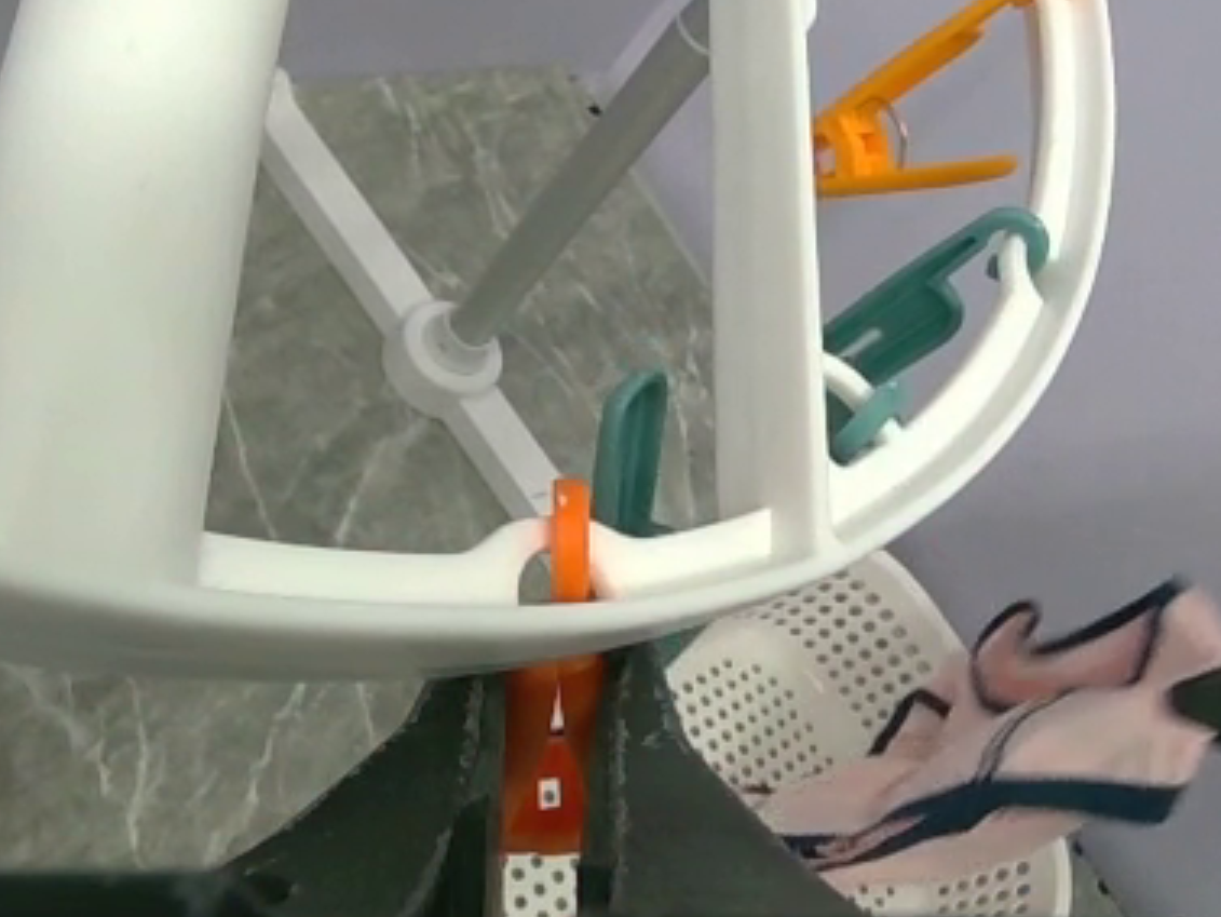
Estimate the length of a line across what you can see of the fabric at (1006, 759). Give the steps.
Actual size ≈ 9.3 cm
Edge pixels: (975, 649), (1032, 851)
Size in pixels = sqrt((1032 - 975)^2 + (851 - 649)^2) = 210 px
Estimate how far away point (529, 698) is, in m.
0.122
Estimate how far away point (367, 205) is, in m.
0.673
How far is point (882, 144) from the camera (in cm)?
27.7
